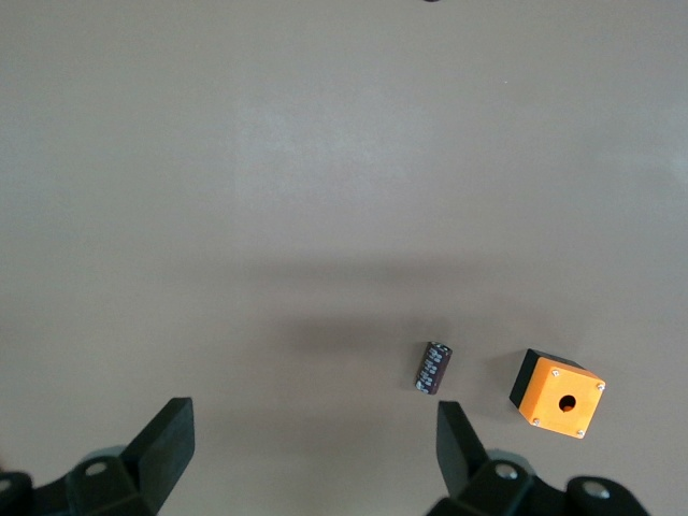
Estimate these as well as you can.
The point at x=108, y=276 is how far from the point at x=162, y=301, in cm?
My estimate is 8 cm.
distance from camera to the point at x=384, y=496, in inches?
Roughly 23 in.
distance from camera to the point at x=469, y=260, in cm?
I'd estimate 53 cm.
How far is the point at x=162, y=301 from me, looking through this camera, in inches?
That's 21 in.
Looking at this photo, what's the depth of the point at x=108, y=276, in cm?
Roughly 53 cm.
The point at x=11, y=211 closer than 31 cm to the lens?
no
